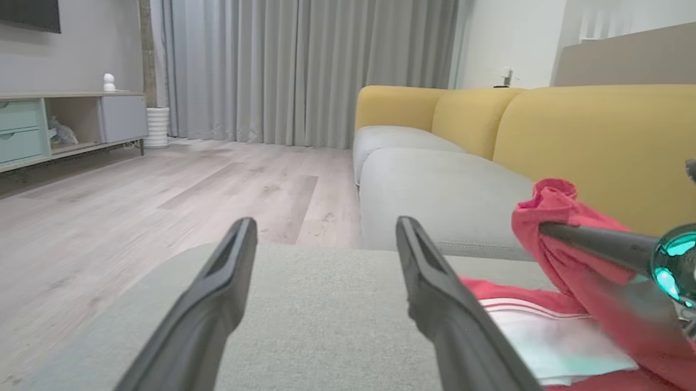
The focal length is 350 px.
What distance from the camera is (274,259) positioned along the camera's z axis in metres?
0.473

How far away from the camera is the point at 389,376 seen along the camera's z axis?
276 millimetres

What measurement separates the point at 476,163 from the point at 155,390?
140.5cm

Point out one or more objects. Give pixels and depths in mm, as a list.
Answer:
- garment (590, 351): 274 mm
- yellow backrest (619, 137): 933 mm

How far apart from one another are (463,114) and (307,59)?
1.994 metres

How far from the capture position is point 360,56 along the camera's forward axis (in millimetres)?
3534

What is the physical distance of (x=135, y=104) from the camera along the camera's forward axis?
2.503 m

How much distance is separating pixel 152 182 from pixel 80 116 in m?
0.749

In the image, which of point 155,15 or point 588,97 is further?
point 155,15

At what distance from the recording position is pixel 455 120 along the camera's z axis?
7.412 feet

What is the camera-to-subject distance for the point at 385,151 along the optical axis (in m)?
1.572

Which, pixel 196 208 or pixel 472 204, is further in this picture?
pixel 196 208

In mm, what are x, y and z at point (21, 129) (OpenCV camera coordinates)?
(-1620, -333, 1596)

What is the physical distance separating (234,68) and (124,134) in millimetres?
1478

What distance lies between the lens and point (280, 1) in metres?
3.379

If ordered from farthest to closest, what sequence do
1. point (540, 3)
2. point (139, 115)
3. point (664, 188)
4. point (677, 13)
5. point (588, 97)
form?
1. point (139, 115)
2. point (540, 3)
3. point (677, 13)
4. point (588, 97)
5. point (664, 188)

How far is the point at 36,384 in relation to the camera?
0.777 ft

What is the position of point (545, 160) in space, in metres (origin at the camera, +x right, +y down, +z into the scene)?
(0.690, -0.122, 1.264)
